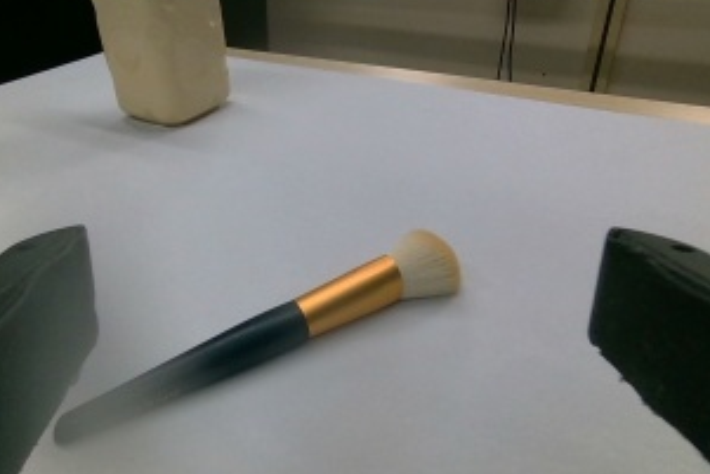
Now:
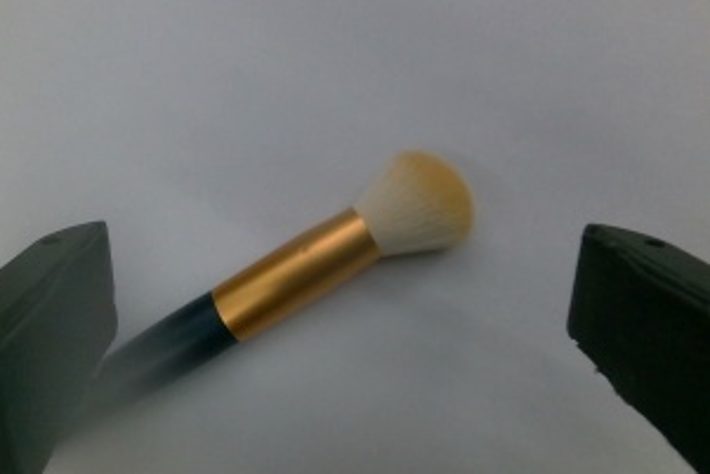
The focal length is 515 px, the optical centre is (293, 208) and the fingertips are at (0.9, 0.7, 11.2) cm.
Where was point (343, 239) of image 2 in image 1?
[381, 270]
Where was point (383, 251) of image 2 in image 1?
[404, 291]
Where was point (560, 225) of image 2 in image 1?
[534, 284]
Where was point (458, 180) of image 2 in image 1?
[453, 252]
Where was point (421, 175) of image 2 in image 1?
[426, 238]
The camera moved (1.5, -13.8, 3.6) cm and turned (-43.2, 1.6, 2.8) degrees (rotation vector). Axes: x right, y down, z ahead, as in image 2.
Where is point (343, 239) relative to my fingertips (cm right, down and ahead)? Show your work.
Match in image 1: (381, 270)
Lens distortion: small
Corrected for the turn = (381, 270) rotated by (43.2, -1.6, -2.8) degrees = (377, -176)
Parallax in y = -176 - 239 = -415 px
Pixels from centre = -176 - 208 = -384 px
Depth = (focal length * move down - pixels from centre * move ahead) / parallax = (515 * (-13.8) - (-384) * 3.6) / (-415) = (-7107 - (-1382.4)) / (-415) = -5724.6 / (-415) = 13.8 cm
Right of the camera = (x - centre x) * depth / focal length = (343 - 293) * 13.8 / 515 = 1.3 cm
Down from the camera = (y - centre y) * depth / focal length = (239 - 208) * 13.8 / 515 = 0.8 cm
From the fingertips = (right, down, depth) - fingertips = (1.3, 0.8, 13.8) - (0.9, 0.7, 11.2) = (0.4, 0.1, 2.6) cm
Between the fingers? no
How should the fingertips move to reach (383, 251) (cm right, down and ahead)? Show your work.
Match in image 1: (404, 291)
Lens distortion: small
Corrected for the turn = (404, 291) rotated by (43.2, -1.6, -2.8) degrees = (402, -146)
Parallax in y = -146 - 251 = -397 px
Pixels from centre = -146 - 208 = -354 px
Depth = (focal length * move down - pixels from centre * move ahead) / parallax = (515 * (-13.8) - (-354) * 3.6) / (-397) = (-7107 - (-1274.4)) / (-397) = -5832.6 / (-397) = 14.7 cm
Right of the camera = (x - centre x) * depth / focal length = (383 - 293) * 14.7 / 515 = 2.6 cm
Down from the camera = (y - centre y) * depth / focal length = (251 - 208) * 14.7 / 515 = 1.2 cm
From the fingertips = (right, down, depth) - fingertips = (2.6, 1.2, 14.7) - (0.9, 0.7, 11.2) = (1.7, 0.5, 3.5) cm
Between the fingers? no
